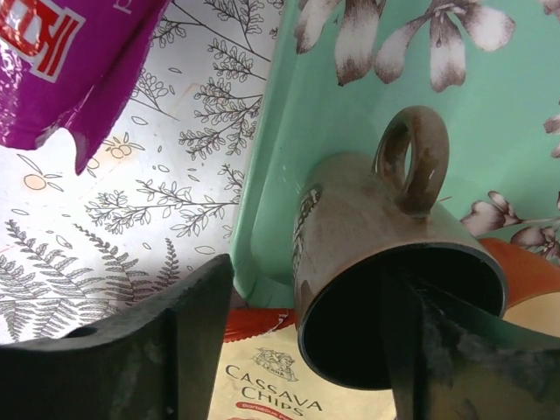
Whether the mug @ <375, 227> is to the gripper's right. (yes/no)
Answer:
yes
